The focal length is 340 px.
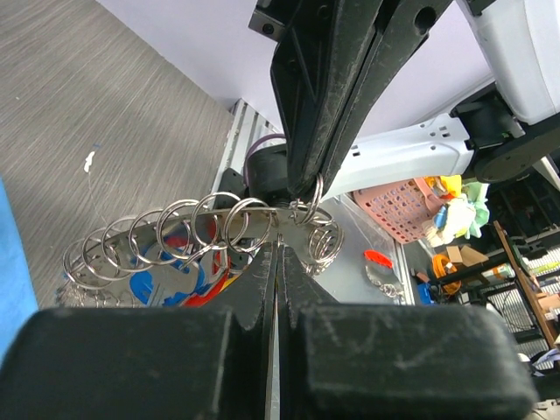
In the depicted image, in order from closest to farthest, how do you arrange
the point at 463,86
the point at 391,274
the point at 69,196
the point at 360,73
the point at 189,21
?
1. the point at 360,73
2. the point at 69,196
3. the point at 189,21
4. the point at 463,86
5. the point at 391,274

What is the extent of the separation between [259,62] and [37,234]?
1.584ft

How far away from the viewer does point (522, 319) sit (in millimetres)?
2956

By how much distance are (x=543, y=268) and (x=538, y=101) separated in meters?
3.171

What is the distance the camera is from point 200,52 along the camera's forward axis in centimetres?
63.0

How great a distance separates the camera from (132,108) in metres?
0.472

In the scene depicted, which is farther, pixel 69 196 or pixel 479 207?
pixel 479 207

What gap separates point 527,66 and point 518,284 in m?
2.961

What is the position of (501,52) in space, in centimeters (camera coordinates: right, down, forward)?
(18.5, -13.2, 28.3)

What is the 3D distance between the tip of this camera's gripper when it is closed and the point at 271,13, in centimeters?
11.7

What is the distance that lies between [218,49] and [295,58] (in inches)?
20.75

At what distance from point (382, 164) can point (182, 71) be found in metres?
0.412

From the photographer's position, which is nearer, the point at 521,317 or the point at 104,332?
the point at 104,332

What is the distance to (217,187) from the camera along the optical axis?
522 mm

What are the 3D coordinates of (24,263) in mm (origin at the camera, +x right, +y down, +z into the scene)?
(-215, 44, 285)

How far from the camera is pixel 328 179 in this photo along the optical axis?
5.57 inches

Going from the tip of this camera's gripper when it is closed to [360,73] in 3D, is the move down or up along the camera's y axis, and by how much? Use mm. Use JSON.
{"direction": "up", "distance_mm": 70}

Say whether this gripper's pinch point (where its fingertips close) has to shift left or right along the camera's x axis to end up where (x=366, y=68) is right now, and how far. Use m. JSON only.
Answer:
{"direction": "right", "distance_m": 0.035}

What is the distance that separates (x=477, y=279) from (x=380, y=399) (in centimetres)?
381.7

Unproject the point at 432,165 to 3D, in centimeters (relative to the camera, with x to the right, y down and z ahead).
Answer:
(17.6, -5.3, 39.4)

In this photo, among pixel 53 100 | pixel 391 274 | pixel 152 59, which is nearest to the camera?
pixel 53 100

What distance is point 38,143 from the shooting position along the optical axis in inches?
13.95

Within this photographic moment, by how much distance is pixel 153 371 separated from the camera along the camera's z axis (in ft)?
0.101

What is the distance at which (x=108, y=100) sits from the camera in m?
0.448

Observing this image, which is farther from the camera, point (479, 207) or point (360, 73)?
point (479, 207)

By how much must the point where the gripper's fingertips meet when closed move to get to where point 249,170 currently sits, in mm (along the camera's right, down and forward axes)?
(-35, -68, 275)

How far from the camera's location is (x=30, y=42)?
0.403m
